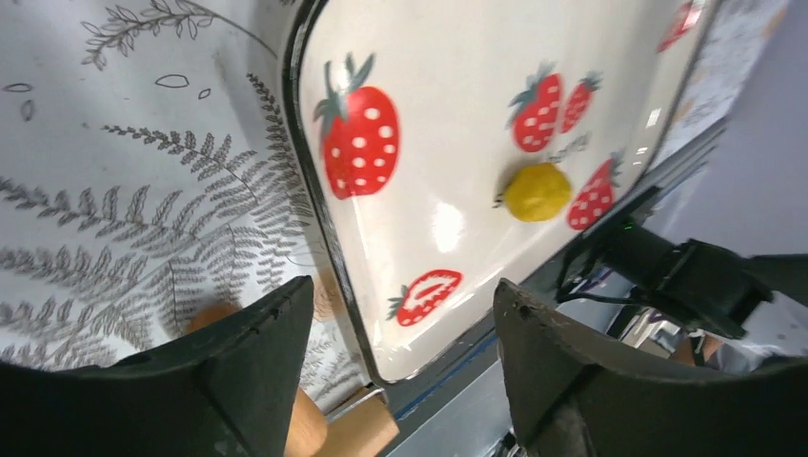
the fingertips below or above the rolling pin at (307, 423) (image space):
above
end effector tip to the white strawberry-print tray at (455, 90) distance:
10.1 centimeters
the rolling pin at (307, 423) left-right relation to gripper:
left
